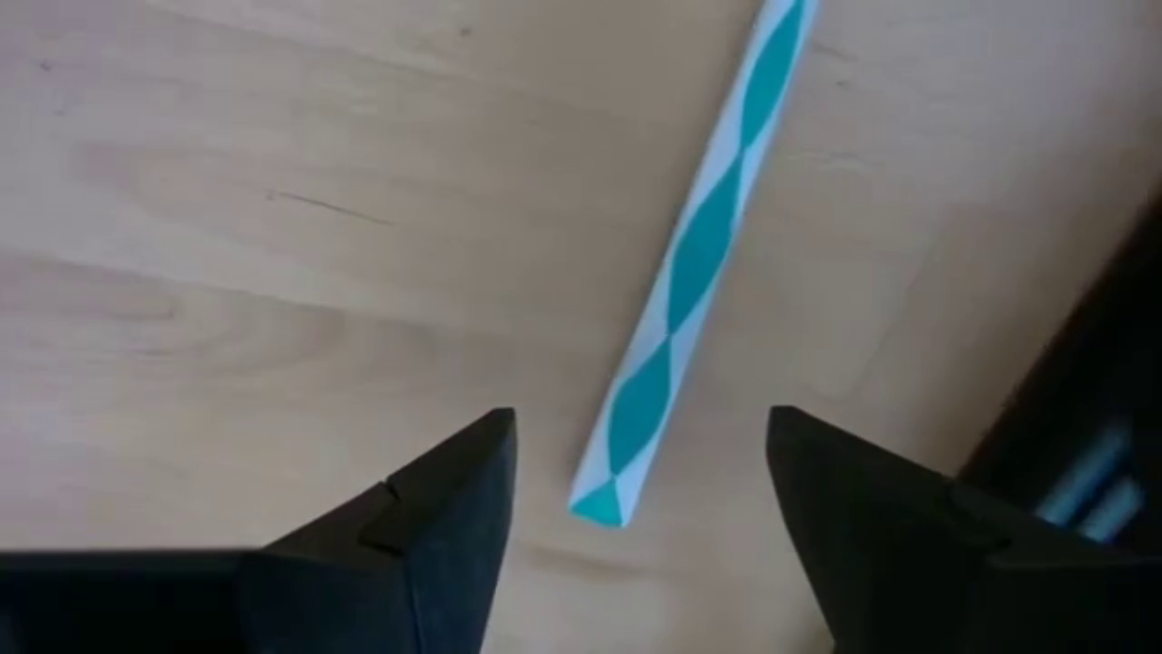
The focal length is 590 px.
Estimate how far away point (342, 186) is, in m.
0.10
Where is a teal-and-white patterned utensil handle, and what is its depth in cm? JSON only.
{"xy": [692, 264], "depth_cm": 11.3}
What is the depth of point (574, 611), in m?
0.17
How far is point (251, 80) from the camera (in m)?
0.10
